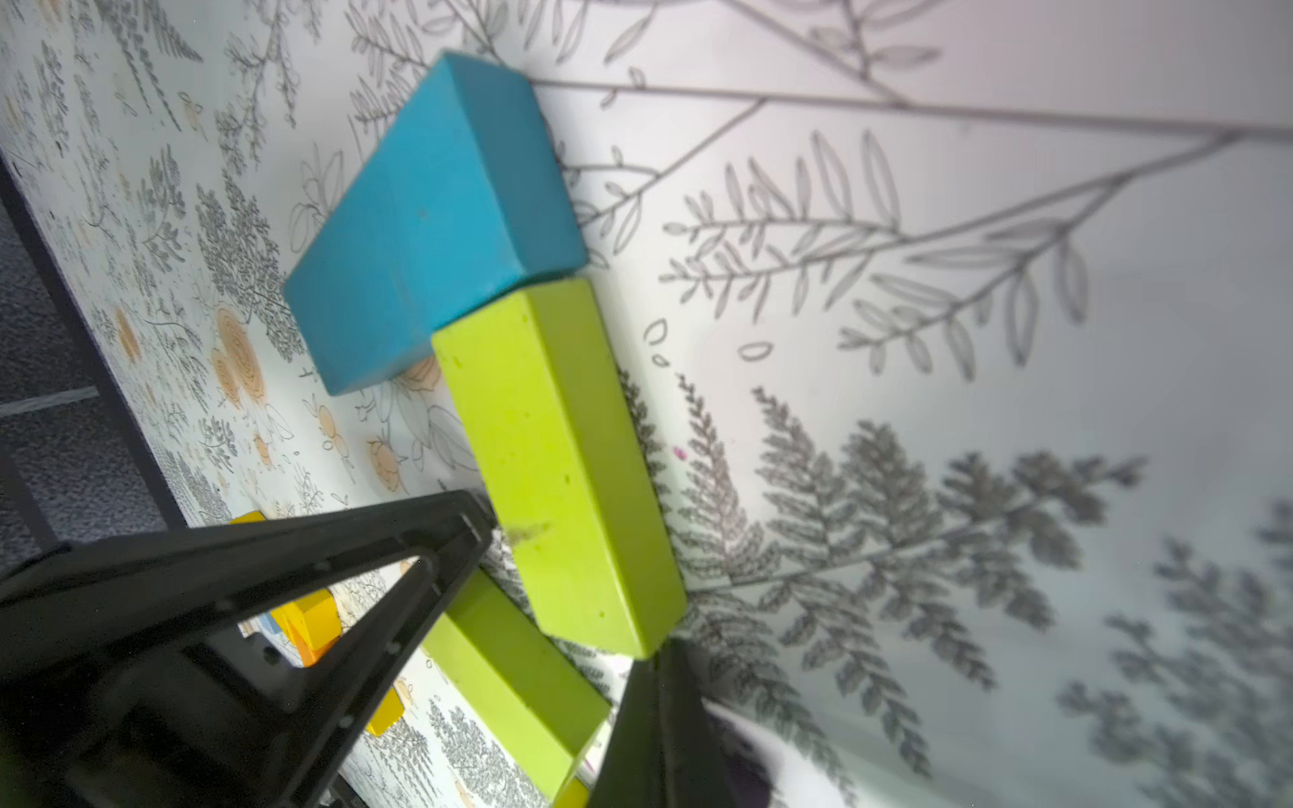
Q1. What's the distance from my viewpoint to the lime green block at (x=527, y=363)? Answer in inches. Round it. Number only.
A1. 3

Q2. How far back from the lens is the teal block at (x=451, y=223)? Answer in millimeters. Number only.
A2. 68

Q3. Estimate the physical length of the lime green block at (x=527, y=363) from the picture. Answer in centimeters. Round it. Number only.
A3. 6

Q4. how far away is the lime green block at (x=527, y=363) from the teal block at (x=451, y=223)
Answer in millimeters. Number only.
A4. 23

